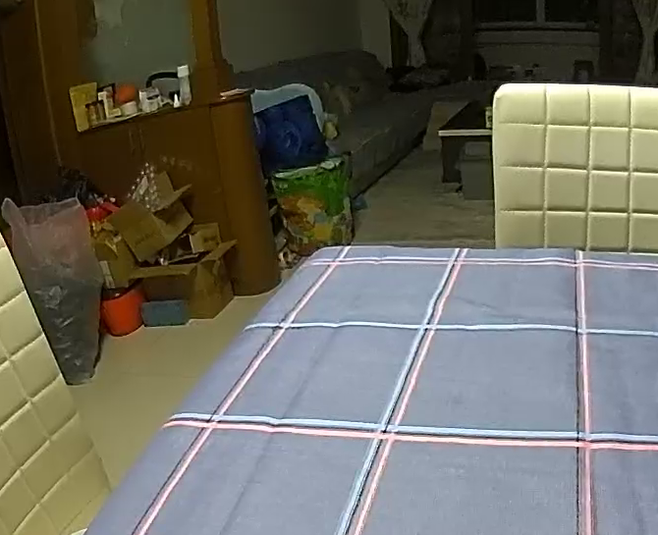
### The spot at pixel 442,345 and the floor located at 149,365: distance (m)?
~1.924 meters.

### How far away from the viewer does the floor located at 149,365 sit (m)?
~2.279 meters.

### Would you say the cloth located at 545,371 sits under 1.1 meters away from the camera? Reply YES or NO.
YES.

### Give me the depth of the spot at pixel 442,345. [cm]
~55.9 centimeters.

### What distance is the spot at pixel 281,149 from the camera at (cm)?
~296.7 centimeters.

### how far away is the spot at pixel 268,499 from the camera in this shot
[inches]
~16.1 inches.

